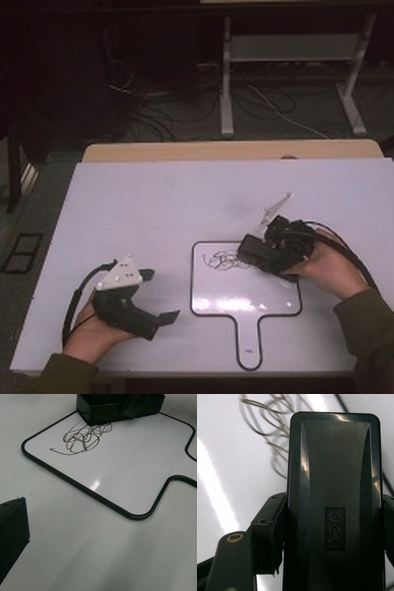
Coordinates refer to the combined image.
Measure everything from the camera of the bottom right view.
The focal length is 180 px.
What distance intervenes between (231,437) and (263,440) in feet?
0.07

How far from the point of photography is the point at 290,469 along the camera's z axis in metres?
0.08

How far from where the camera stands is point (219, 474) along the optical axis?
0.12 metres

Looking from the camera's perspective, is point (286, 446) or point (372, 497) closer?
point (372, 497)

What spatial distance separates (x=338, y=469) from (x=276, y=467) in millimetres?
54

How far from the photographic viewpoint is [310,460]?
0.08 m

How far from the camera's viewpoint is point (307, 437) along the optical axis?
8.3 centimetres

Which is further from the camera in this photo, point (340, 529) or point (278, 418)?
point (278, 418)

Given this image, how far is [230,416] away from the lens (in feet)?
0.42

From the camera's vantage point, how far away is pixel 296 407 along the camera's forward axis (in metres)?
0.13

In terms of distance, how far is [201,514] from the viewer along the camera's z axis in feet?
0.39

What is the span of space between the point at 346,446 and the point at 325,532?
0.04 meters

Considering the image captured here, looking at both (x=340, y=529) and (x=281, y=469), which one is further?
(x=281, y=469)

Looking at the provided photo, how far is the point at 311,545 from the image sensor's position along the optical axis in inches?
2.94

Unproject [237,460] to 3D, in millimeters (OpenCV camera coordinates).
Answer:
(-38, -21, 123)

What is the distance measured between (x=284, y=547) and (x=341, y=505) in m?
0.03

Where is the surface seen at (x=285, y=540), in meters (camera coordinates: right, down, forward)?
(-0.004, 0.021, 0.078)
